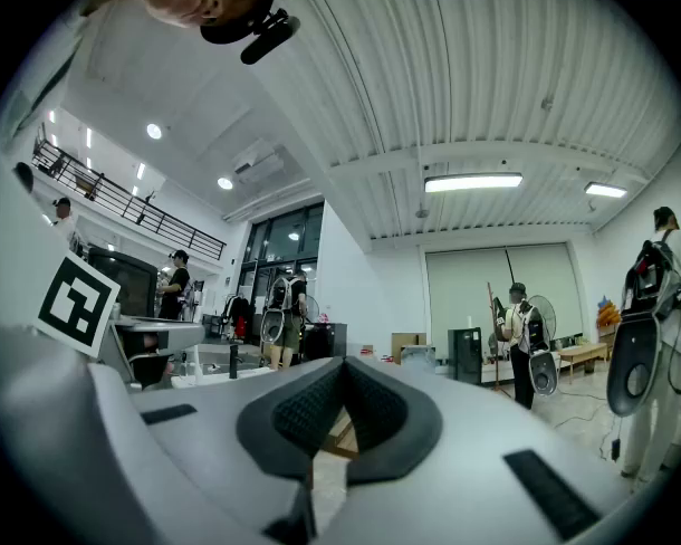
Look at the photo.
[request] Is the surface at <458, 333> more in the foreground than the surface at <460, 185>? True or false?
[reply] False
[request] The surface at <375, 305> — depth? Reply in plain English.
[reply] It's about 3.21 metres away.
[request] Please tell me the depth of the surface at <217, 281> as seen from the camera. Reply in plain English.
[reply] 5.74 metres from the camera.
[request] Now find how far the surface at <217, 281> is from the surface at <485, 300>. Reply in plain English.
[reply] I get 8.11 metres.
[request] The surface at <485, 300> — depth? Reply in plain English.
[reply] It's roughly 2.49 metres from the lens.
[request] How far is the surface at <497, 231> from where the picture was taken? Reply in plain English.
[reply] Approximately 2.52 metres.
[request] Depth reading at the surface at <386, 230>? Reply in plain English.
[reply] Depth: 3.19 metres.
[request] Compute the norm of the vector from the surface at <497, 231> to the surface at <386, 230>. Reply in plain English.
[reply] It comes to 2.24 metres.
